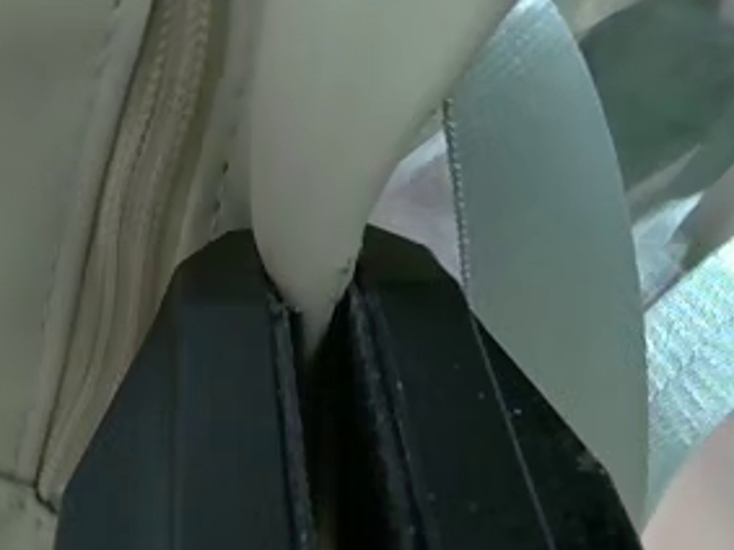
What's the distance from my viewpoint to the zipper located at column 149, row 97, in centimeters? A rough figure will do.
10cm
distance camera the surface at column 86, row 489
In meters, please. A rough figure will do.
0.06m
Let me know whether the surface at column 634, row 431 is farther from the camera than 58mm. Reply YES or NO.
YES
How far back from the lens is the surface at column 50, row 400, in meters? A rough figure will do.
0.11m
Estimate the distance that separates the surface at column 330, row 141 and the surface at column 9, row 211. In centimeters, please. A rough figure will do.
4cm
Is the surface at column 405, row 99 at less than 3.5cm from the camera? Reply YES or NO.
NO
